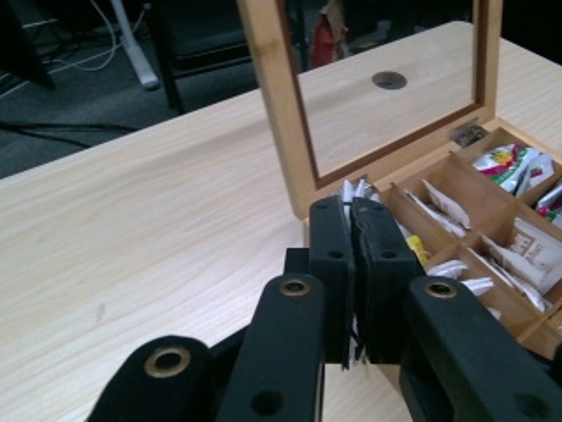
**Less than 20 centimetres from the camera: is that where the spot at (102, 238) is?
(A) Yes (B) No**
B

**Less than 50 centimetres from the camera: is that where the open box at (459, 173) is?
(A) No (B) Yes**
B

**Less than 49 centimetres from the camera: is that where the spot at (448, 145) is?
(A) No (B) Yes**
B

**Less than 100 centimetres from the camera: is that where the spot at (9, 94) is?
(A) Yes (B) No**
B

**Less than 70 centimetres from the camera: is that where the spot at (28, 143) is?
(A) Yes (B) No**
B

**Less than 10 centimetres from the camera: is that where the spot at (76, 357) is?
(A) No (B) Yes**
A

